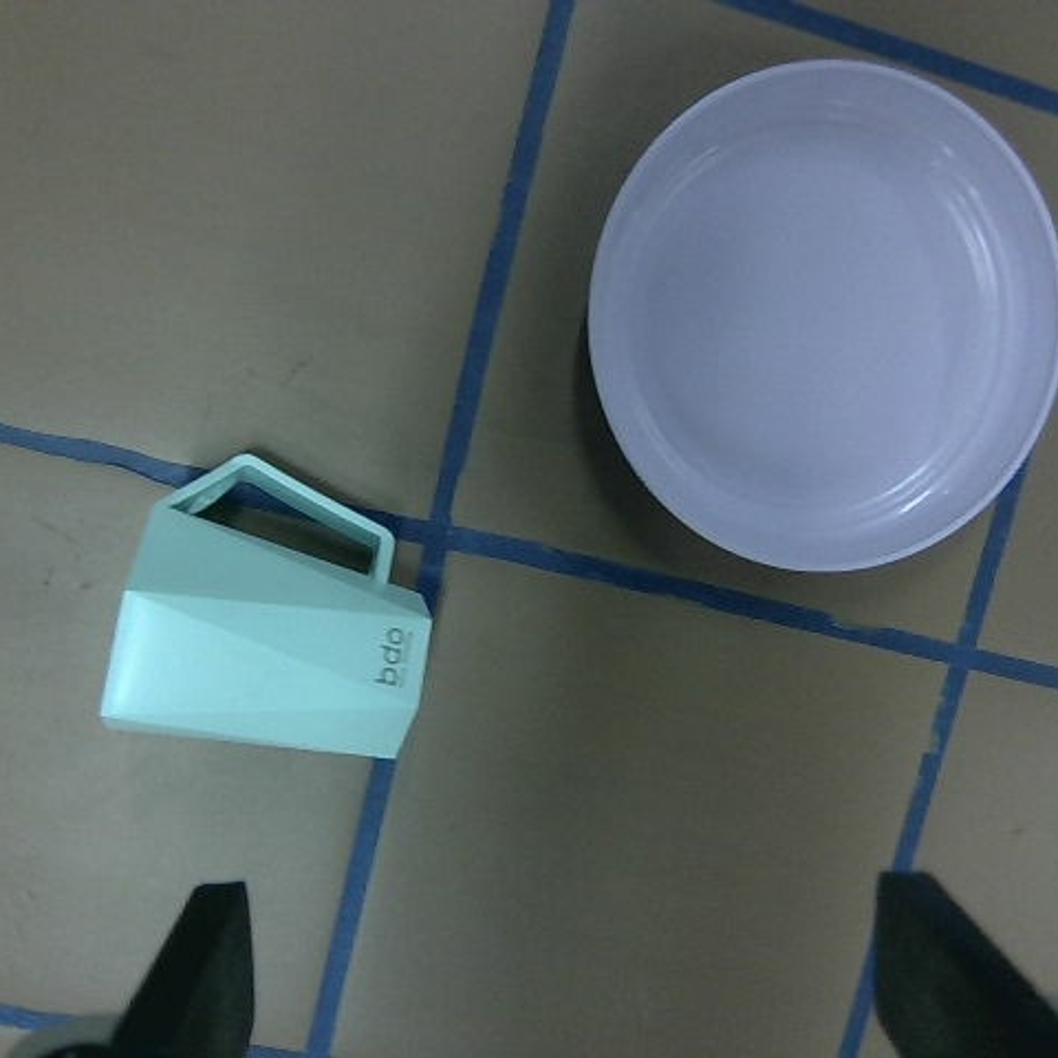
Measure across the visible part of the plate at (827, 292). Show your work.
True size: about 20.5 cm
Opposite edges: (827, 60), (827, 569)
Apparent size = 569 - 60 = 509 px
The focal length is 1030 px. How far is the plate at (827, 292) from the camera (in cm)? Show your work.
Distance from the camera = focal length * true size / apparent size = 1030 * 20.5 / 509 = 41.5 cm
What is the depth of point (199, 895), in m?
0.132
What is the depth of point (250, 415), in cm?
41.4
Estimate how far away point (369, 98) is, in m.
0.401
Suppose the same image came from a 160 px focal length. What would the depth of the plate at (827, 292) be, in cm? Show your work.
Distance from the camera = focal length * true size / apparent size = 160 * 20.5 / 509 = 6.4 cm
